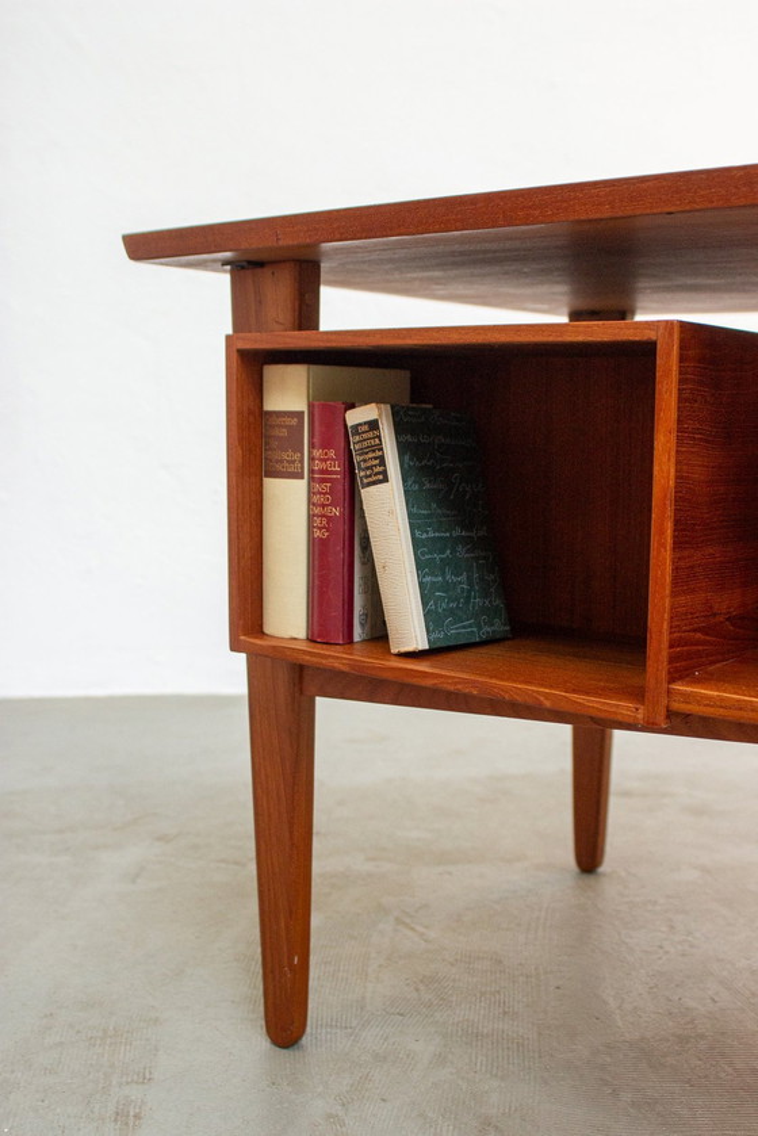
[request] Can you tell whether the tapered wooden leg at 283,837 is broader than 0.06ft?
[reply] Yep
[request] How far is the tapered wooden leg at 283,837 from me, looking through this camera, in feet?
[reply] 5.4
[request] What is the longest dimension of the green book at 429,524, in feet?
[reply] 0.6
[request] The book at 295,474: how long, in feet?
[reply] 0.7
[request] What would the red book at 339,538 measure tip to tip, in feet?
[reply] 0.6
